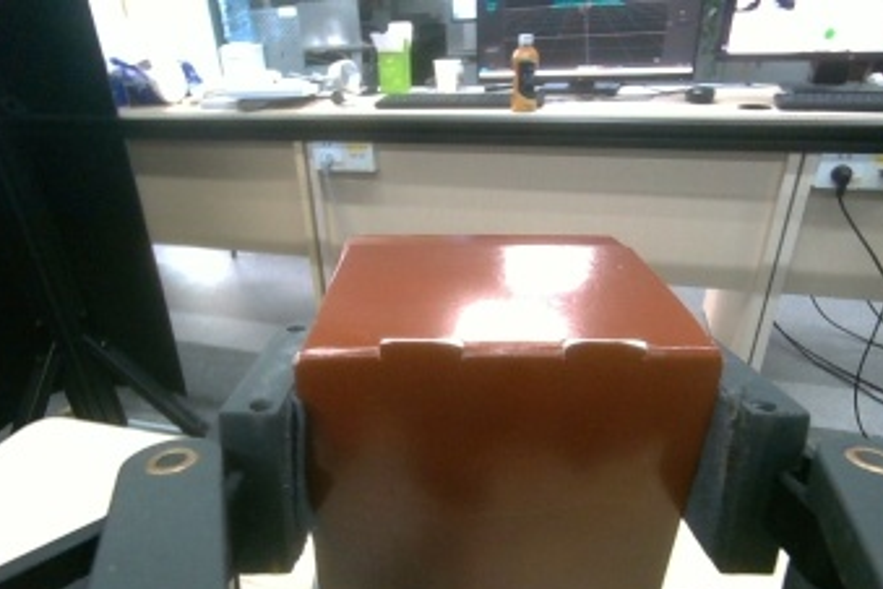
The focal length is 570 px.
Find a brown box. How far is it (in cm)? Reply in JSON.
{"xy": [506, 371], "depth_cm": 7.4}
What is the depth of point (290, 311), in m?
2.081
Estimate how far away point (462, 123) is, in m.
0.923
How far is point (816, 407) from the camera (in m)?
1.501
